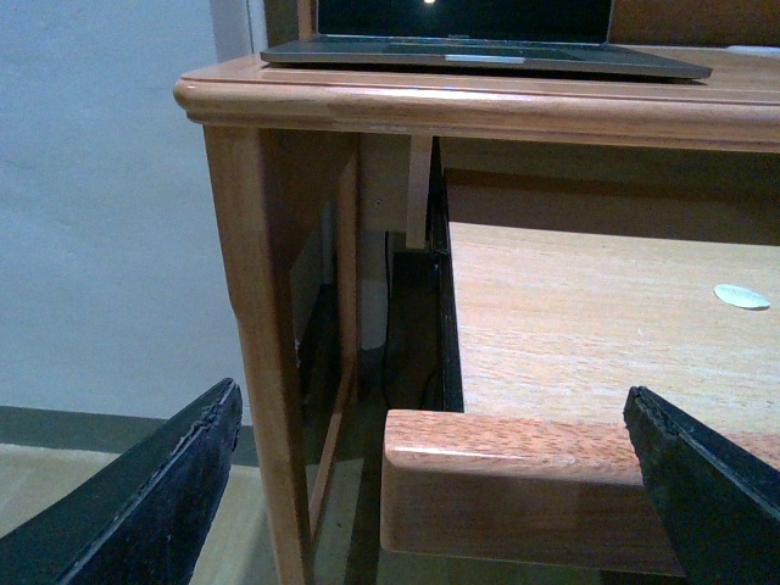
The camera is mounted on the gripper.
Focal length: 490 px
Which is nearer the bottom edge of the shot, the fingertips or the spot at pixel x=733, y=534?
The spot at pixel x=733, y=534.
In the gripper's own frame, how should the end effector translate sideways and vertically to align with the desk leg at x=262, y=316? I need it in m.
Left: 0.108 m, down: 0.133 m.
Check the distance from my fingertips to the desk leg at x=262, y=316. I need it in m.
0.301 m.
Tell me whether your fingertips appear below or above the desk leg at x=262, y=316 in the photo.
Below.
